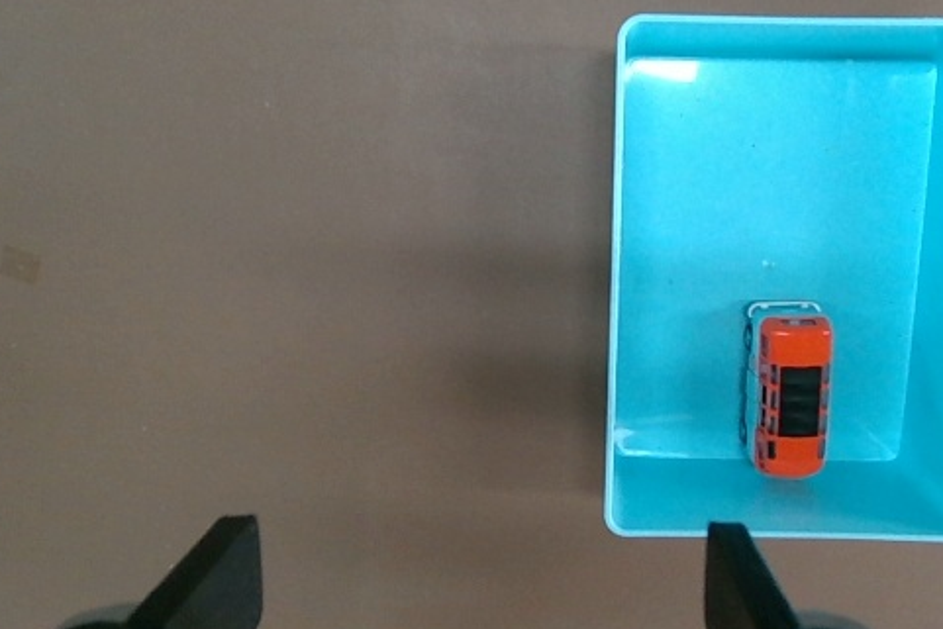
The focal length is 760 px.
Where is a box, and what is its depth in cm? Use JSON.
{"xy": [834, 163], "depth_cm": 53.7}
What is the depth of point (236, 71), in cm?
53.8
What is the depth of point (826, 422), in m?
0.521
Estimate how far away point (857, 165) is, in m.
0.537
